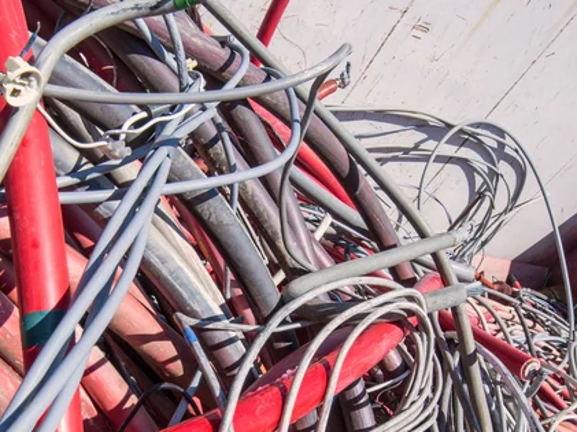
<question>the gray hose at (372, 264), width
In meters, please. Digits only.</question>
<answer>0.03</answer>
